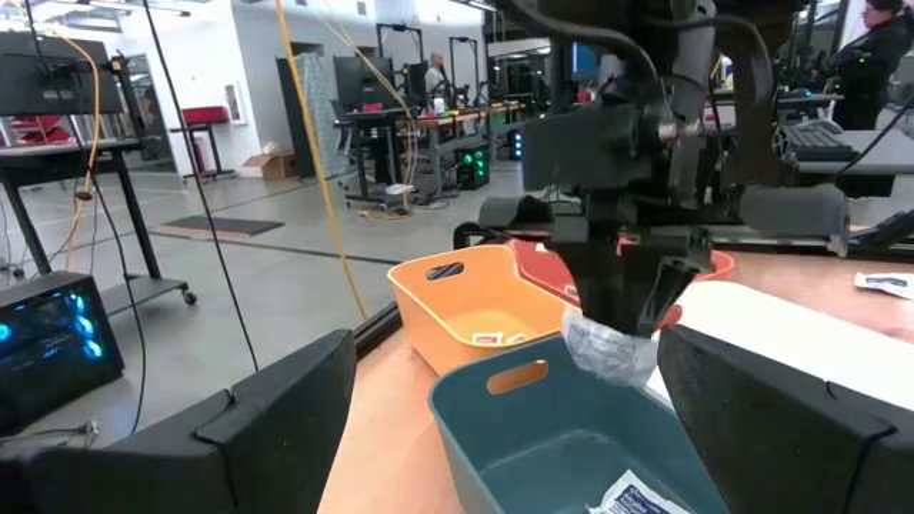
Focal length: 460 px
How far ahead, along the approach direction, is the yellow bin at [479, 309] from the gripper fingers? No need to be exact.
40 cm.
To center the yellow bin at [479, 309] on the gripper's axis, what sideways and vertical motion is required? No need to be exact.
Right: 1 cm, down: 18 cm.
